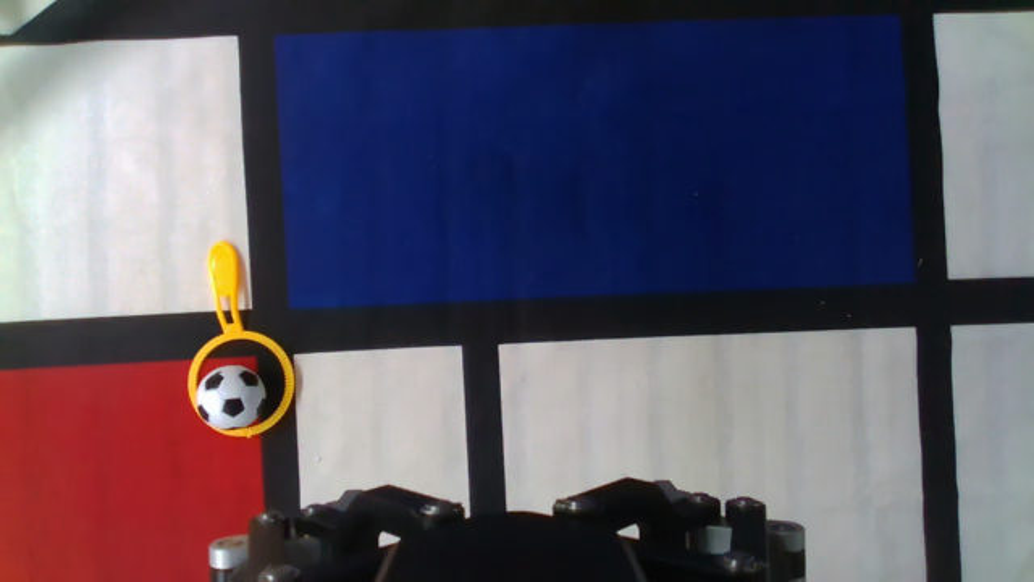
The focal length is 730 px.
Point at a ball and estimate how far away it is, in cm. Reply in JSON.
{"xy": [231, 390], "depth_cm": 39.2}
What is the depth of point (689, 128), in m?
0.428
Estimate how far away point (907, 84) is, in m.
0.430
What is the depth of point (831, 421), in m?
0.429
